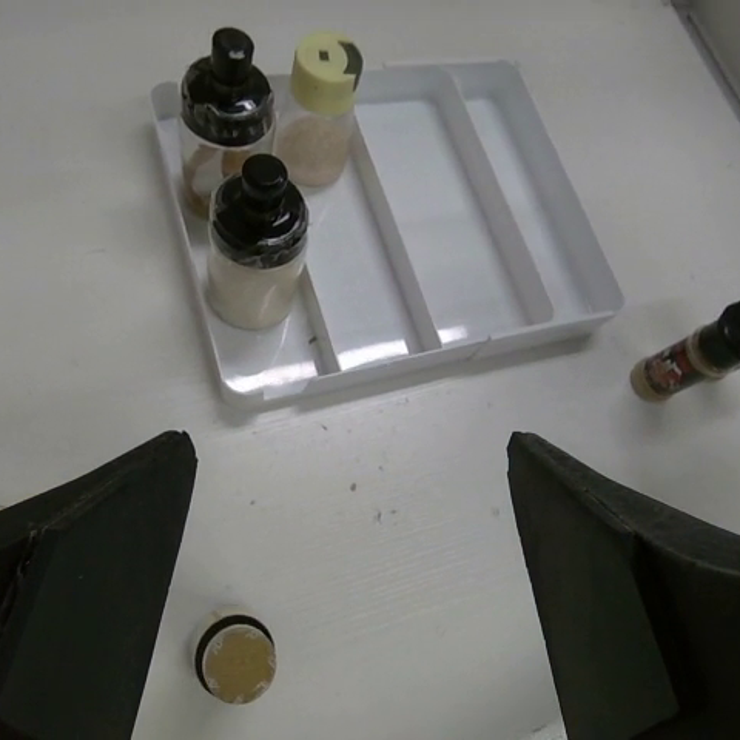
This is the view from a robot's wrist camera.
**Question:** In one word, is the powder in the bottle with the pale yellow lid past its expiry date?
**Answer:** Unknown

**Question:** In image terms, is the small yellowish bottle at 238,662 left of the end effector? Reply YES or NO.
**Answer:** YES

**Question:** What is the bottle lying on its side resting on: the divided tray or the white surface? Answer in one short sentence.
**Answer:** It is resting on the white surface, to the right of the tray.

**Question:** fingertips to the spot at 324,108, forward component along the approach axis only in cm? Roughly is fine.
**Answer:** 33 cm

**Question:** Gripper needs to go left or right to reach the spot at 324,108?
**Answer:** left

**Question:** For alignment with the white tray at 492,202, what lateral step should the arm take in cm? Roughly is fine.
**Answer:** right: 11 cm

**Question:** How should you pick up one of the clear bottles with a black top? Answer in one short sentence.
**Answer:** Grip it gently around its body and lift it straight up, keeping it upright and clear of its neighbours.

